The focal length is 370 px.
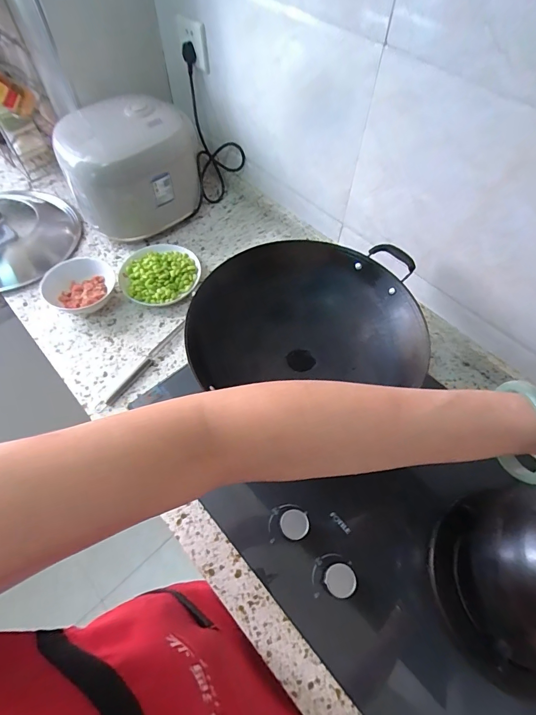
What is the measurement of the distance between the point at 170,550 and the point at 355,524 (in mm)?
720

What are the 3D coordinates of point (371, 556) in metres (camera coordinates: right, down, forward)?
(0.242, 0.463, 0.860)

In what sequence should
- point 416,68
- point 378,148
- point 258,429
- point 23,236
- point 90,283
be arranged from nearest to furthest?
point 258,429 → point 416,68 → point 378,148 → point 90,283 → point 23,236

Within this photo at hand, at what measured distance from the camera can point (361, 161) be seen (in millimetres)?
638

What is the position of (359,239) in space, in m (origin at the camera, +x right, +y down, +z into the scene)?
(0.186, -0.242, 0.754)

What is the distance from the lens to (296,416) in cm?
24.0

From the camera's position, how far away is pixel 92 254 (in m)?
0.84

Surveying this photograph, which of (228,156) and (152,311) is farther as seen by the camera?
(228,156)

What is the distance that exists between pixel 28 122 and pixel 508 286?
3.653 ft

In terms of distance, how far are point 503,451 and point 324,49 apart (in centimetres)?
64.1

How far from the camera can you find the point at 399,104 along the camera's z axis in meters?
0.54

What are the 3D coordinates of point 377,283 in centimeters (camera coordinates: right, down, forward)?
(18.2, -12.4, 61.9)

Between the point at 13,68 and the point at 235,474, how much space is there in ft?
3.32

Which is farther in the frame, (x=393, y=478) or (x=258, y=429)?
(x=393, y=478)

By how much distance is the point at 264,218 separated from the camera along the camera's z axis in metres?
0.91

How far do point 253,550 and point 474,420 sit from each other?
72.0 cm

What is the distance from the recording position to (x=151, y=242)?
841 mm

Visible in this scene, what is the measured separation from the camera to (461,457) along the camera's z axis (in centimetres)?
25.7

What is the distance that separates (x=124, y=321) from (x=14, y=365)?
32.1cm

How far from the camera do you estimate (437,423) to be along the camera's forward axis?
23.6 centimetres

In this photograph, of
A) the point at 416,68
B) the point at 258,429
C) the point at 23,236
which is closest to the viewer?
the point at 258,429

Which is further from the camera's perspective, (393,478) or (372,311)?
(393,478)

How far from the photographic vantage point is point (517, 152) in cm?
46.1
